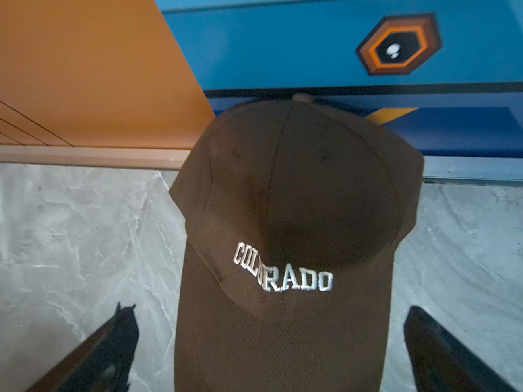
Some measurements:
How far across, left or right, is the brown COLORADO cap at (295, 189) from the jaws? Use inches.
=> right by 0.5 in
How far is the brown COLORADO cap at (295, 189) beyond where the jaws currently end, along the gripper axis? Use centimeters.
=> 6.8 cm
